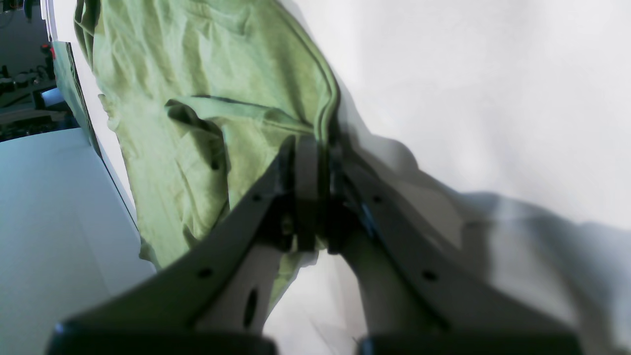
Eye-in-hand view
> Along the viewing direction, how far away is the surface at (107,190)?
31.8 inches.
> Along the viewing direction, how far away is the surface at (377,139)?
4.3 inches.
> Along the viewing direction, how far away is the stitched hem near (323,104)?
4.4 inches.
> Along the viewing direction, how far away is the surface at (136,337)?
1.5 inches.
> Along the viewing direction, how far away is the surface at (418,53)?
3.5 inches.
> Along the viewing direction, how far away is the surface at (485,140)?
3.2 inches.
